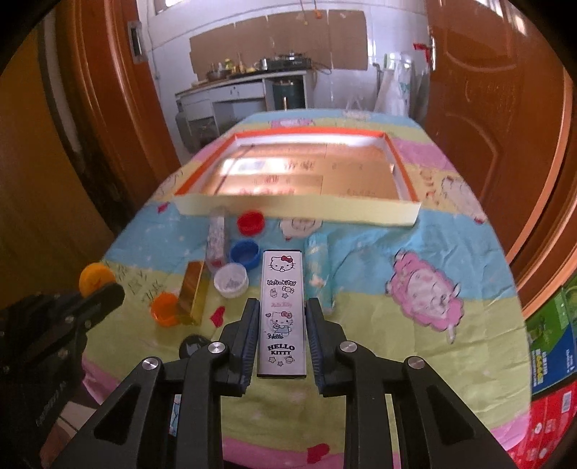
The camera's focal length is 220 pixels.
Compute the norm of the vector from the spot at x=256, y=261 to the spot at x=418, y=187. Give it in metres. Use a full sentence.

Going straight from the spot at x=256, y=261 to the spot at x=418, y=187 covers 0.251 m.

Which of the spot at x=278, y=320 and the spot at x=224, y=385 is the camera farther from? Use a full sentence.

Checking the spot at x=278, y=320 against the spot at x=224, y=385, the farther from the camera turns out to be the spot at x=278, y=320.

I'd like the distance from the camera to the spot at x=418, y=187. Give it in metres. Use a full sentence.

In this image, the depth of the spot at x=418, y=187 is roughly 0.272 m.

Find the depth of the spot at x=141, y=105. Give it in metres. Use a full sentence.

The spot at x=141, y=105 sits 0.267 m from the camera.

